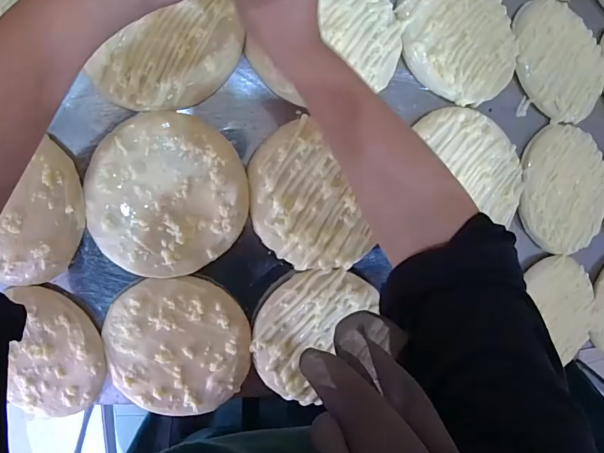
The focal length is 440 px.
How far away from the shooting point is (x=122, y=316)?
0.382m

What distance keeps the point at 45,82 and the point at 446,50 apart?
378 millimetres

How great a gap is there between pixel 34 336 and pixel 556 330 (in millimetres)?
592

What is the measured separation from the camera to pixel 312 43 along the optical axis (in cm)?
28.6

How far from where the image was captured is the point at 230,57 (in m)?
0.368

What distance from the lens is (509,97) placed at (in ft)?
1.454

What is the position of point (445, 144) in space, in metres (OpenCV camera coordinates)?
(0.142, -0.082, 0.412)

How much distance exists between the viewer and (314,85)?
0.292 meters

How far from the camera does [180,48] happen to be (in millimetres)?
352

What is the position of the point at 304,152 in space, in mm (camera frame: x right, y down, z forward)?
(3, -67, 395)

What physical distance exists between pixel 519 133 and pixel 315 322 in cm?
31.4

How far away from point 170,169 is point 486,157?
1.027 ft

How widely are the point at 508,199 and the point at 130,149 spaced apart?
38.1 centimetres

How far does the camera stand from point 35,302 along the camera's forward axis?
350mm

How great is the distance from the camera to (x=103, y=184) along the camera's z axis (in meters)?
0.354

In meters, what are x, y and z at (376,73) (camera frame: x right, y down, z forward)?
(0.074, -0.146, 0.397)

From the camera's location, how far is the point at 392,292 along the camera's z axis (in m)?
0.331
